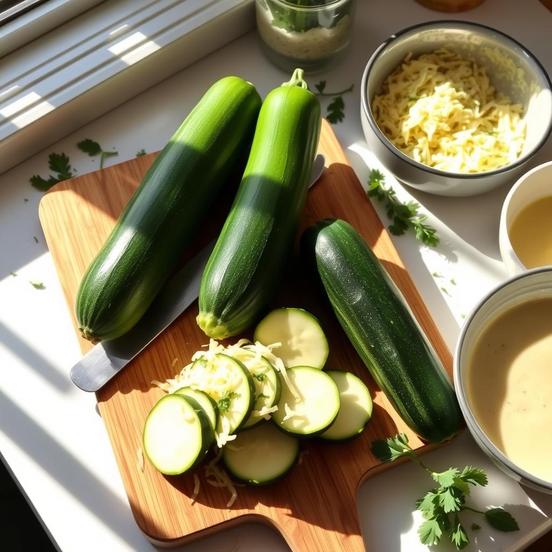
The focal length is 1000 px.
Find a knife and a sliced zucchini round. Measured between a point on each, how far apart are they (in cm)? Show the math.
Knife: at (151, 319), depth ≈ 69.7 cm
Sliced zucchini round: at (177, 434), depth ≈ 63.9 cm
Difference across the image ≈ 7.5 cm
Depth difference = 69.7 − 63.9 = 5.8 cm
Distance = √(difference across the image² + depth difference²) = √(7.5² + 5.8²) = 9.5 cm
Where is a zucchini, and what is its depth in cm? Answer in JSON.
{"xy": [261, 212], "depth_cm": 68.5}
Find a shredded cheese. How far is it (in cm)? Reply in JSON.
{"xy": [449, 114], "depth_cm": 76.3}
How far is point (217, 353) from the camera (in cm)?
66.2
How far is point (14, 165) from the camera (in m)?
0.776
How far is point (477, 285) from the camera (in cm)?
74.7
